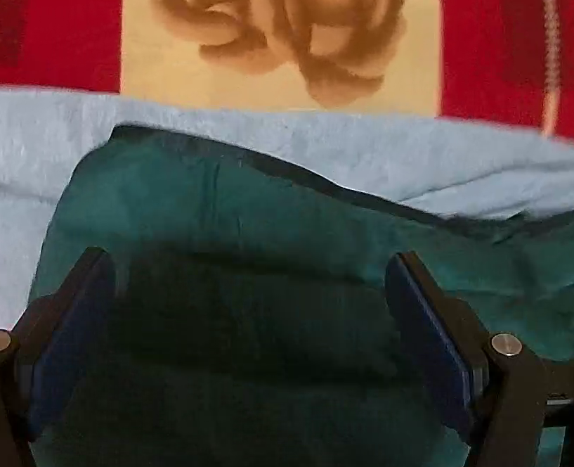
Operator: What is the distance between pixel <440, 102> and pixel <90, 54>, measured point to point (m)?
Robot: 0.300m.
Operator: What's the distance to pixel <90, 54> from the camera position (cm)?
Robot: 29.6cm.
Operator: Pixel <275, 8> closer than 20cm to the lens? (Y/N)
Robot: N.
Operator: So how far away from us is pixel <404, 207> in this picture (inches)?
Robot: 13.1in.
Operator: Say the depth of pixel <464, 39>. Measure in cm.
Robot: 33.4cm.
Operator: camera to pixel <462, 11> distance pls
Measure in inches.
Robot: 12.8in.
